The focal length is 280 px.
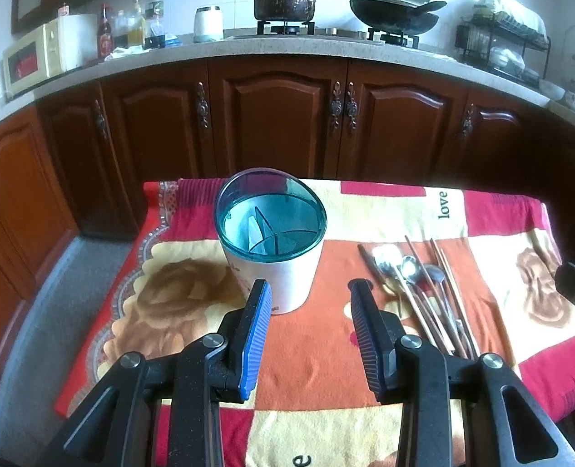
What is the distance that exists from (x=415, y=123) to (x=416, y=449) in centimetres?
89.2

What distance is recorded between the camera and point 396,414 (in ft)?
0.775

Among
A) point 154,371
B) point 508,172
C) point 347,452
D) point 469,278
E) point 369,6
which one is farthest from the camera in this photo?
point 508,172

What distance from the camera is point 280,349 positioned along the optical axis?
306 mm

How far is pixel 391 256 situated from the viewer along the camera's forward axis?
40.8cm

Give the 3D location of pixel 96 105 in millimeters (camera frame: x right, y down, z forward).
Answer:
(-666, -424, 724)

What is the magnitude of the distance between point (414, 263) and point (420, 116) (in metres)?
0.582

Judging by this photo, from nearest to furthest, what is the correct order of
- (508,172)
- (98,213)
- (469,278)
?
(469,278), (508,172), (98,213)

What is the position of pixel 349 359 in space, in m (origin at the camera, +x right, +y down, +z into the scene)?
(0.068, 0.145, 0.294)

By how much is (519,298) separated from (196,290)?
0.500 meters

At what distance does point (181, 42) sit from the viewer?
35.76 inches

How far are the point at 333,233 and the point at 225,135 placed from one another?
54.9 centimetres

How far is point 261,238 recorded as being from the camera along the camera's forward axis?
33.6 centimetres

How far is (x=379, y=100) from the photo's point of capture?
72.1 centimetres

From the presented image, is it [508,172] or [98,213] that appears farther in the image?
[98,213]

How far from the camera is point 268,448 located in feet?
0.706

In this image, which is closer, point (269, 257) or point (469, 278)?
point (269, 257)

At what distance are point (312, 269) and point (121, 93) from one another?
85.5cm

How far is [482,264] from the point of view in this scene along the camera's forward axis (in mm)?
395

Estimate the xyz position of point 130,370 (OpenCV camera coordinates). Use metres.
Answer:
(-0.047, 0.041, 0.066)

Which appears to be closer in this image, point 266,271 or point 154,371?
point 154,371

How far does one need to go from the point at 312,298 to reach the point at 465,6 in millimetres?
1512

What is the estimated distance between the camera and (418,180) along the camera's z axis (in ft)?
2.906
